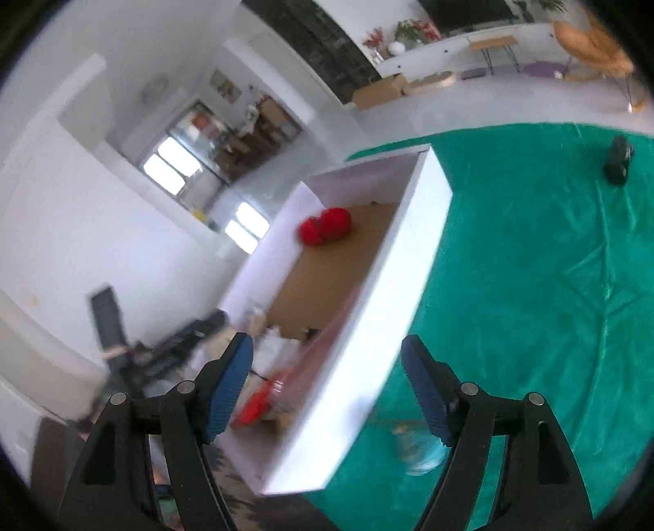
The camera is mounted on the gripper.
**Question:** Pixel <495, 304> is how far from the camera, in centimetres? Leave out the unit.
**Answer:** 23.7

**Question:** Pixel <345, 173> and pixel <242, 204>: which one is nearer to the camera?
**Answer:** pixel <345, 173>

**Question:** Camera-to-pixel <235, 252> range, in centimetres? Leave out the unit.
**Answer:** 258.1

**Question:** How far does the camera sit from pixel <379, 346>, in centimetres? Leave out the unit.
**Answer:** 26.6

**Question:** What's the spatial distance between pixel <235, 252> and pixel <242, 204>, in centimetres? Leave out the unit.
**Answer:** 117.2

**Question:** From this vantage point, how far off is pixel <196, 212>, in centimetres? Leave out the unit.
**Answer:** 365.3

